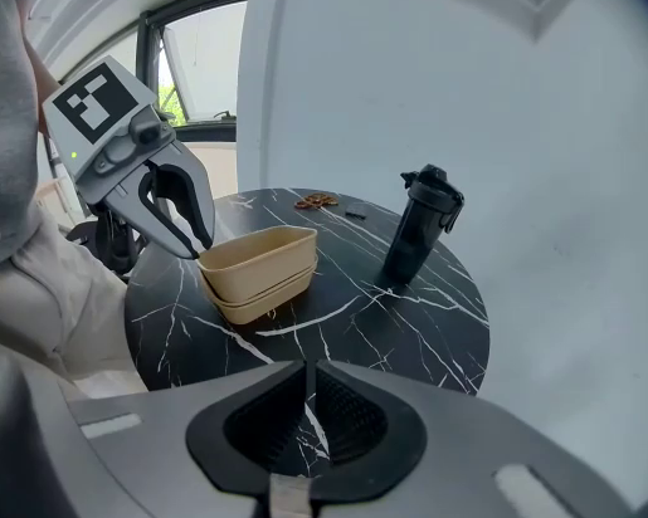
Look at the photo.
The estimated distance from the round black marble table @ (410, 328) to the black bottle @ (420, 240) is 15 cm.
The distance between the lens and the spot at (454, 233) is 74 cm.
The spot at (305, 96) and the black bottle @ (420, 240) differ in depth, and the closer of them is the black bottle @ (420, 240).
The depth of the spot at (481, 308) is 36 cm.
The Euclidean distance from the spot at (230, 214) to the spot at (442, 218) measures 50 cm.
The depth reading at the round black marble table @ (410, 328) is 29 cm.
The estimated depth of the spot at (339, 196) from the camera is 73 cm.
